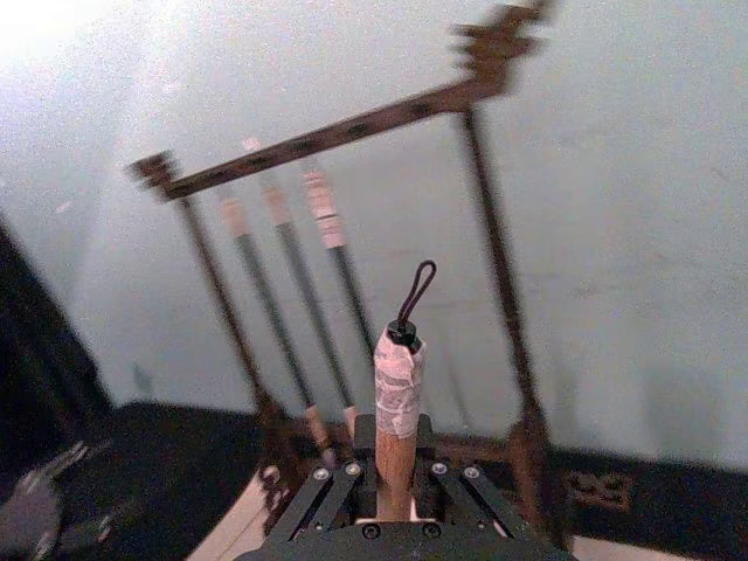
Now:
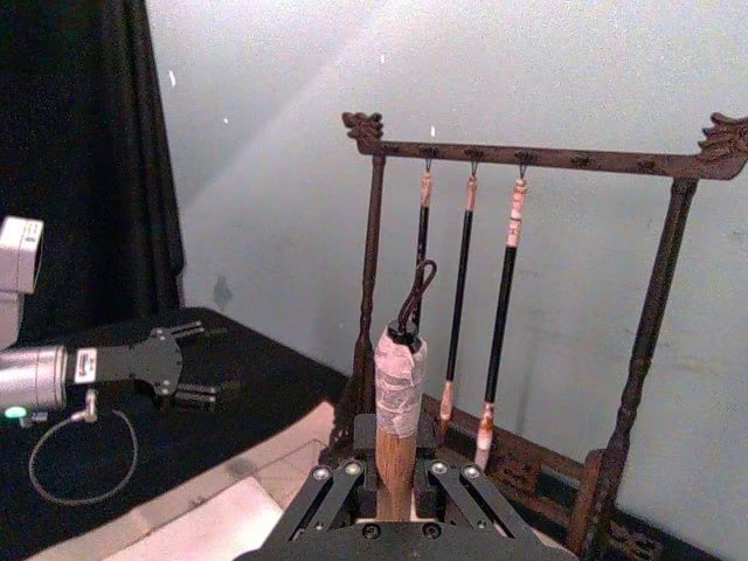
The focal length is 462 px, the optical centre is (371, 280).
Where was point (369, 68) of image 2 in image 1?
[163, 101]
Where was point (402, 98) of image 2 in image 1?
[206, 120]
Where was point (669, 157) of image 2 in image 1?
[439, 90]
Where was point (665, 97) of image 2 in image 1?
[442, 22]
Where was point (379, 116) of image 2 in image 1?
[162, 154]
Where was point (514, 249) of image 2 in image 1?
[343, 248]
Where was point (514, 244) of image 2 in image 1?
[341, 243]
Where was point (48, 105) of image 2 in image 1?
out of view
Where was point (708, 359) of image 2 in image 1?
[598, 274]
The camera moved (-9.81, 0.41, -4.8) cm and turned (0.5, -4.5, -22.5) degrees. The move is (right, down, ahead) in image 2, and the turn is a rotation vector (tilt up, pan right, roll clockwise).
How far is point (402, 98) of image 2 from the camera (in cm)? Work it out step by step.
Same point in image 1: (206, 120)
Lens distortion: small
Without the rotation = (206, 120) rotated by (-0.5, 4.5, 22.5) degrees = (316, 85)
Parallax in x = 316 - 402 = -86 px
Pixels from centre = 316 - 371 = -55 px
Depth = (focal length * move right - pixels from centre * move ahead) / parallax = (462 * (-9.81) - (-55) * (-4.8)) / (-86) = (-4532.22 - 264) / (-86) = -4796.22 / (-86) = 55.8 cm
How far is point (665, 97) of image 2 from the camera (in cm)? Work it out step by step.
Same point in image 1: (442, 22)
Lens distortion: small
Without the rotation = (442, 22) rotated by (-0.5, 4.5, 22.5) degrees = (573, 76)
Parallax in x = 573 - 665 = -92 px
Pixels from centre = 573 - 371 = 202 px
Depth = (focal length * move right - pixels from centre * move ahead) / parallax = (462 * (-9.81) - 202 * (-4.8)) / (-92) = (-4532.22 - (-969.6)) / (-92) = -3562.62 / (-92) = 38.7 cm
